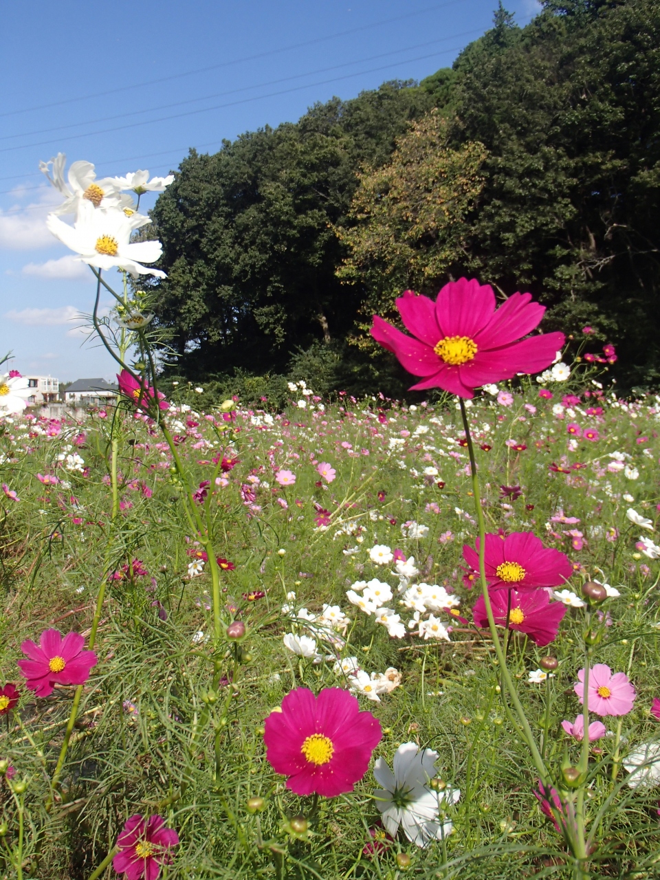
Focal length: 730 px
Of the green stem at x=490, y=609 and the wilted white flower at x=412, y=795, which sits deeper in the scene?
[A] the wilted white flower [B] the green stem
A

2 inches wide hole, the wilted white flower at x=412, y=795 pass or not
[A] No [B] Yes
A

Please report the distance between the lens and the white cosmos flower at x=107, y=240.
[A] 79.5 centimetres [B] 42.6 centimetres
B

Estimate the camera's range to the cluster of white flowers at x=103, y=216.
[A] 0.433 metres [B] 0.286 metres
A

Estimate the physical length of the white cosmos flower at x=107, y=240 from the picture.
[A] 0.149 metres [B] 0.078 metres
B

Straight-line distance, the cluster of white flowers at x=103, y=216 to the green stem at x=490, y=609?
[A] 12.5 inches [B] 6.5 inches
A

